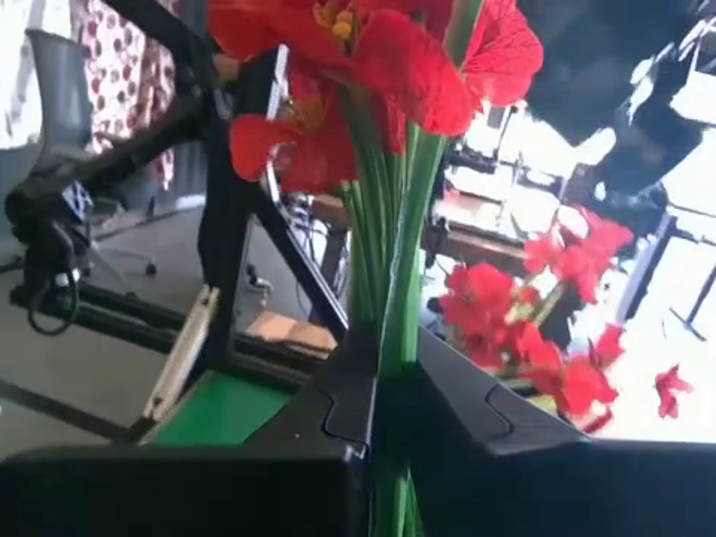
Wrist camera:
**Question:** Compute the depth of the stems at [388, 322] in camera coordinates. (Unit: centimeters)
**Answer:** Somewhere near 9.6 centimeters.

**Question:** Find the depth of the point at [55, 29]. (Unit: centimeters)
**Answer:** Approximately 242.0 centimeters.

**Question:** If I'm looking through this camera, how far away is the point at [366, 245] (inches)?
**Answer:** Its depth is about 4.0 inches.

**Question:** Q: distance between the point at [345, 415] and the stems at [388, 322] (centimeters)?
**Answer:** Somewhere around 3.3 centimeters.

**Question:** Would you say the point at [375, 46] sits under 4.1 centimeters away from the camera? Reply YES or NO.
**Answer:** NO

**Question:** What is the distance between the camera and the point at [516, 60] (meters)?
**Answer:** Somewhere near 0.104 meters.

